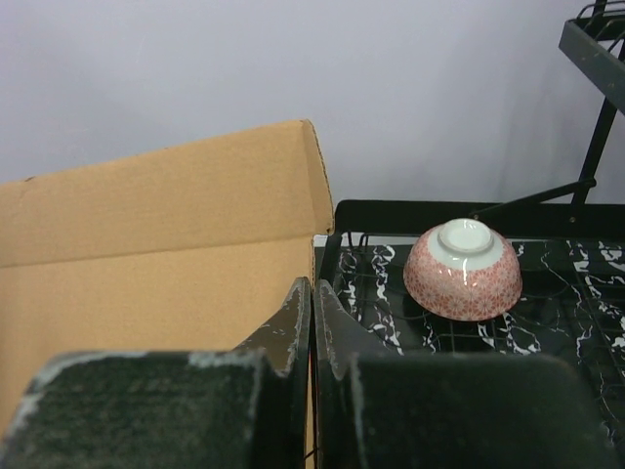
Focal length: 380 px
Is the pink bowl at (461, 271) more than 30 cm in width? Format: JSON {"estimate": false}
